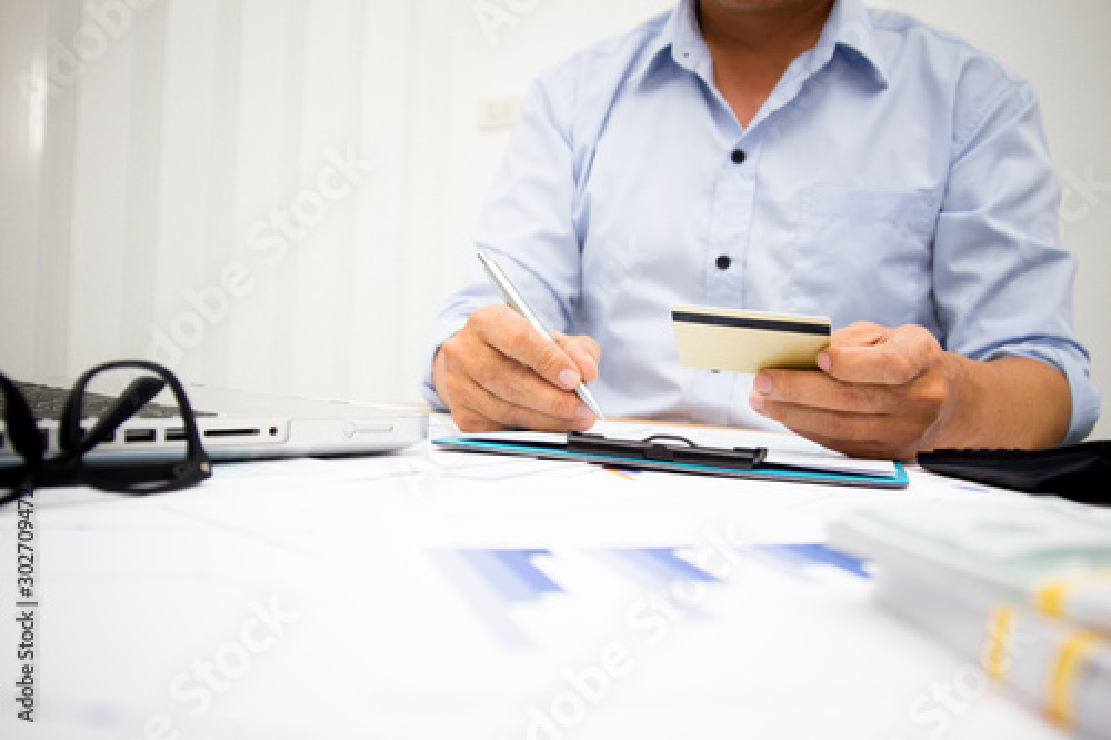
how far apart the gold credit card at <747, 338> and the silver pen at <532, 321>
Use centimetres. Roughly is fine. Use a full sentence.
In the real scene, the gold credit card at <747, 338> and the silver pen at <532, 321> are separated by 13 cm, point to point.

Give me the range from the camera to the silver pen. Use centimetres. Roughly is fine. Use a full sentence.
The z-distance from the camera to the silver pen is 48 cm.

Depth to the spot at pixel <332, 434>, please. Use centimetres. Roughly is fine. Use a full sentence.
The camera sees the spot at pixel <332, 434> at a depth of 38 cm.

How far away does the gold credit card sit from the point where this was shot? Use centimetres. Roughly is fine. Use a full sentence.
Measured from the camera, the gold credit card is 41 cm away.

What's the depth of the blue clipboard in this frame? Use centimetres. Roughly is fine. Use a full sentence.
The distance between the camera and the blue clipboard comes out to 39 cm.

